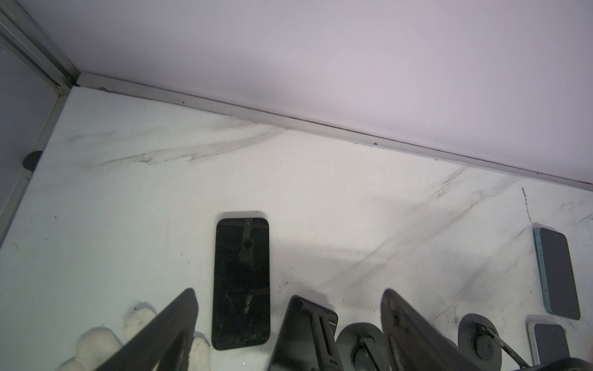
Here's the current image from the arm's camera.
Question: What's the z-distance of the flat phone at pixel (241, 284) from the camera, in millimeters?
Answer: 273 millimetres

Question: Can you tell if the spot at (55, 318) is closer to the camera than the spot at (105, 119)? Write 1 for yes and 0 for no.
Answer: 1

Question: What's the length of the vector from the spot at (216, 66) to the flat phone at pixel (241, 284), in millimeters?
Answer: 282 millimetres

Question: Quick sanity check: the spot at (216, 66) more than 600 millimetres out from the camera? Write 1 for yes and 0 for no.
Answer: 0

